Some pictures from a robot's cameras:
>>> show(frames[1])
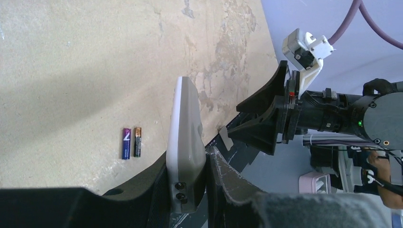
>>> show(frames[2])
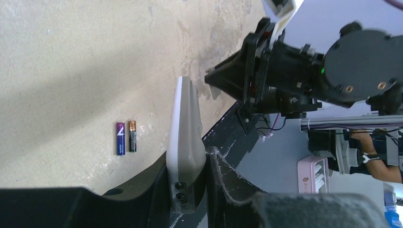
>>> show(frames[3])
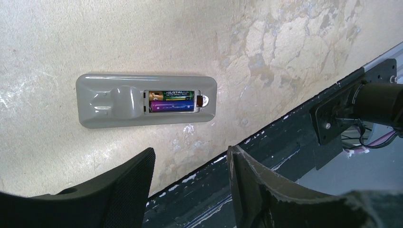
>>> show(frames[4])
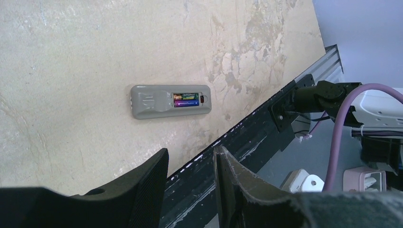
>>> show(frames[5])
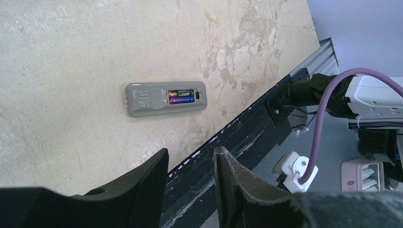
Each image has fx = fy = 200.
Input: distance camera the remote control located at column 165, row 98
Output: Roughly 303 millimeters.
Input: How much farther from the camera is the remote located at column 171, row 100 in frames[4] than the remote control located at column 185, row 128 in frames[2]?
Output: 180 millimeters.
